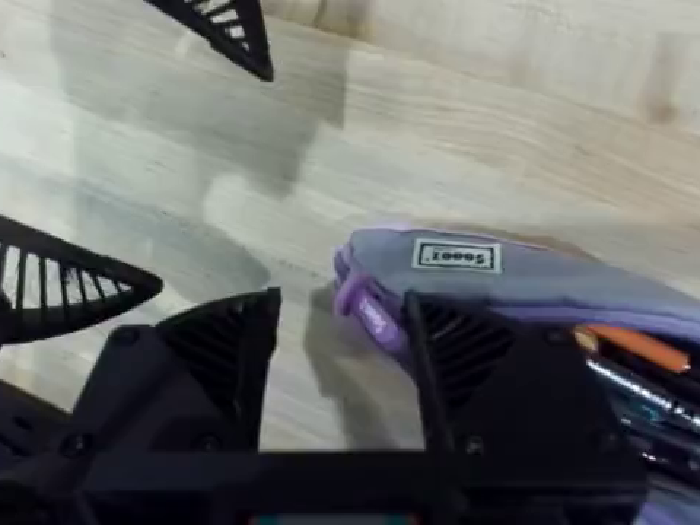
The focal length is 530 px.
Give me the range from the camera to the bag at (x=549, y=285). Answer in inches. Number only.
9.2
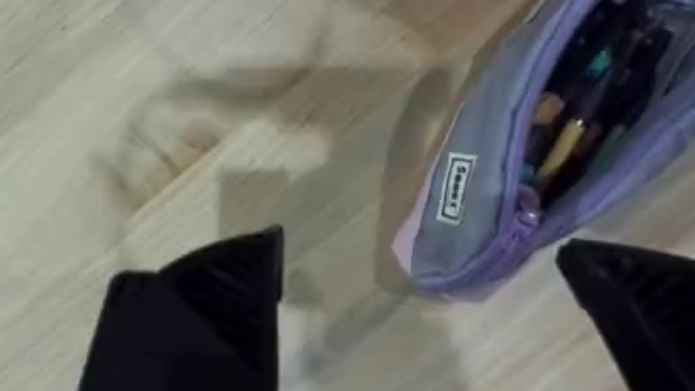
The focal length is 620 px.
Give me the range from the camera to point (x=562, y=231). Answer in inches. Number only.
13.3
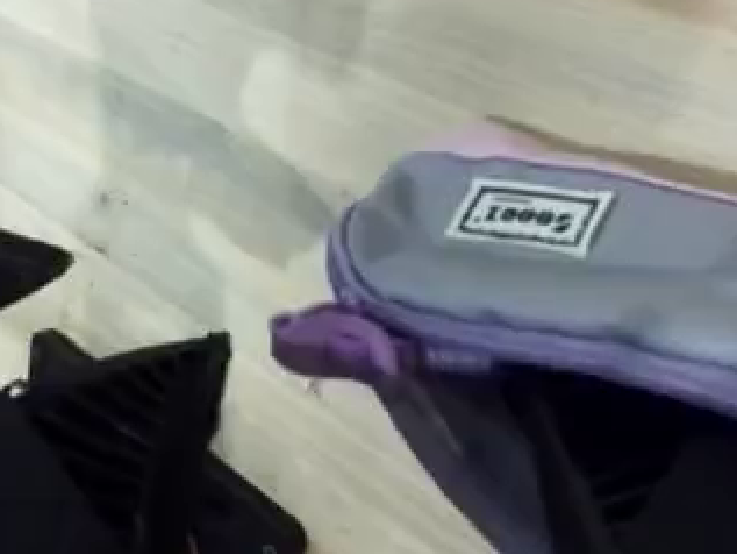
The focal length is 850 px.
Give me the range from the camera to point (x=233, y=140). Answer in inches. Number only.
14.0
